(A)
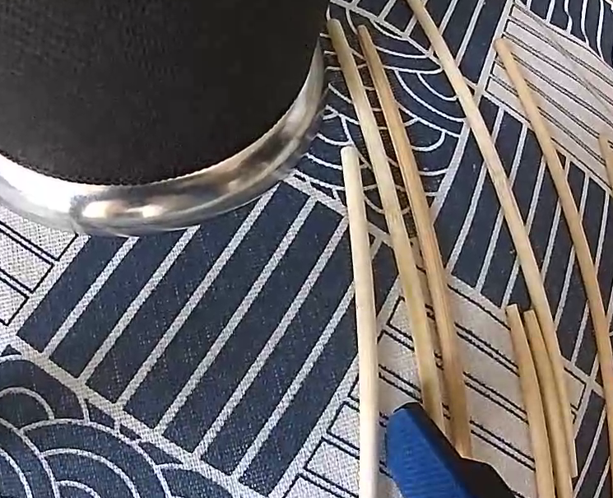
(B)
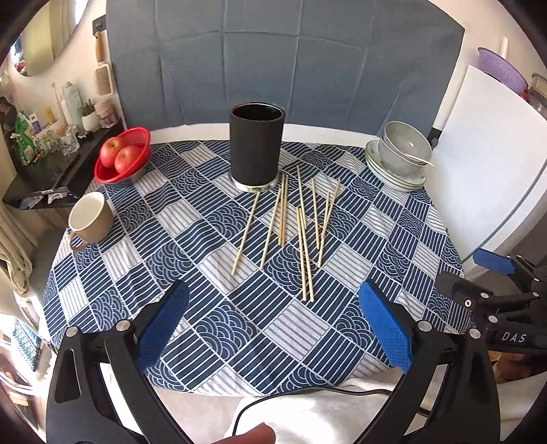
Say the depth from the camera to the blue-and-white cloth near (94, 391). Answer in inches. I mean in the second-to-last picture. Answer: 4.2
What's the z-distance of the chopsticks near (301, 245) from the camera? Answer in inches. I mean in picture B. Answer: 14.8
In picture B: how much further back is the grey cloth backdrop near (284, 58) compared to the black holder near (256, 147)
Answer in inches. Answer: 3.6
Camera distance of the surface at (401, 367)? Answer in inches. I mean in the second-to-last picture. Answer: 5.0
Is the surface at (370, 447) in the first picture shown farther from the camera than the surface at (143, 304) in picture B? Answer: no
